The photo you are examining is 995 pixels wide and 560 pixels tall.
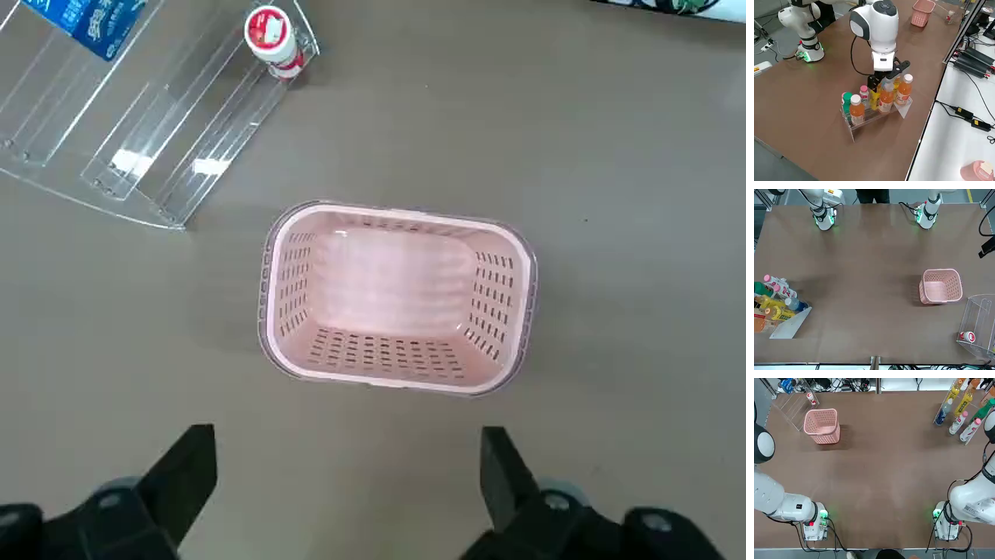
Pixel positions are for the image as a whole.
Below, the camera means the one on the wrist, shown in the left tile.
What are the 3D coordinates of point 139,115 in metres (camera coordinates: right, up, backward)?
(-0.328, 0.239, -0.624)

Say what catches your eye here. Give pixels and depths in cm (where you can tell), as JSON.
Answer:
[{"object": "small red-capped bottle", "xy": [270, 33], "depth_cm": 51.0}, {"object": "pink basket", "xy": [397, 297], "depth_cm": 66.7}, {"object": "clear acrylic stand", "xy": [142, 128]}]

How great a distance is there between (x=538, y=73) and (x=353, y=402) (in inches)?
21.72

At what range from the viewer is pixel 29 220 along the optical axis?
645 mm

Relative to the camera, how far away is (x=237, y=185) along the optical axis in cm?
64.6

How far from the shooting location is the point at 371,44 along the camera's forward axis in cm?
62.5

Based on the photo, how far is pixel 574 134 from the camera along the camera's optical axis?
648 mm

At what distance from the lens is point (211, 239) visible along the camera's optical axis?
65.6cm

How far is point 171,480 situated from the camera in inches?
4.39

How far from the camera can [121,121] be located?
625 mm

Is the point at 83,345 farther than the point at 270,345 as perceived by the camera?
Yes

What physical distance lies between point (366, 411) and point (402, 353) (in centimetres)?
14.1

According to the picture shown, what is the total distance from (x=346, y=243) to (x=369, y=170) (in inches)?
4.26

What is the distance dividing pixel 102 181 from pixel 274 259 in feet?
1.100

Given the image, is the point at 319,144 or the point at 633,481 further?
the point at 633,481

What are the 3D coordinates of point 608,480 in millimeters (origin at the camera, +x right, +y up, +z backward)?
(375, -310, -718)

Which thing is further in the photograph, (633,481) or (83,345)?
(633,481)

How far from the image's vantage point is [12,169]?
0.622m
